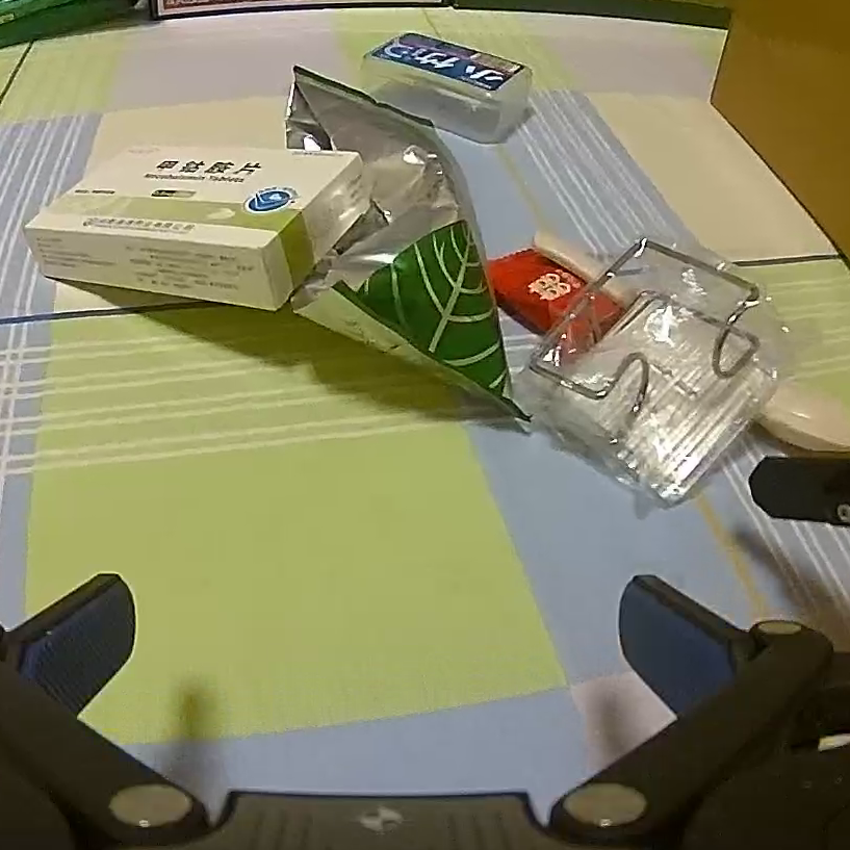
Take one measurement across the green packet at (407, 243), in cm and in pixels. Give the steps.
Actual size ≈ 5.7 cm
Edge pixels: (317, 267), (471, 227)
Apparent size = √((471 - 317)² + (267 - 227)²) = 159 px
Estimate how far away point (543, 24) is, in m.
0.536
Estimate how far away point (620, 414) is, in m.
0.251
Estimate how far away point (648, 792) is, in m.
0.061
